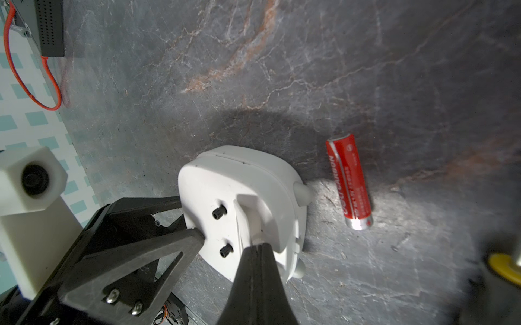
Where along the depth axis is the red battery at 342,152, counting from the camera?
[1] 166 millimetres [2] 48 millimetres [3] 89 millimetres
3
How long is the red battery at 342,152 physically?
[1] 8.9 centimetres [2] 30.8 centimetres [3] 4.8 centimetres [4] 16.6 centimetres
3
